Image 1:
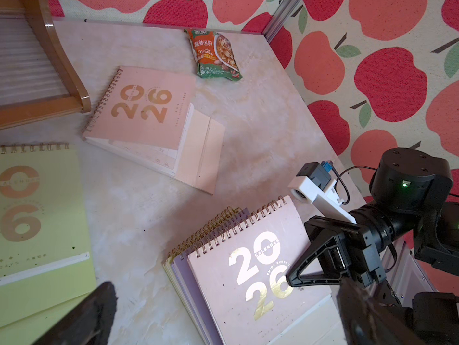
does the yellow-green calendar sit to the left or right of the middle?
left
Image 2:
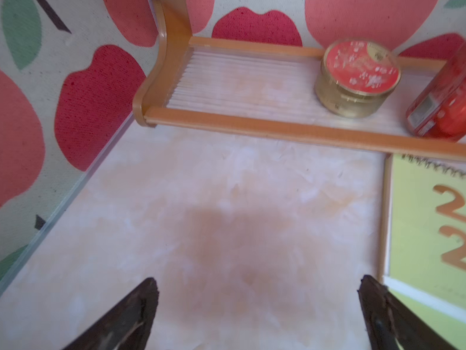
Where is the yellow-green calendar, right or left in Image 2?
right
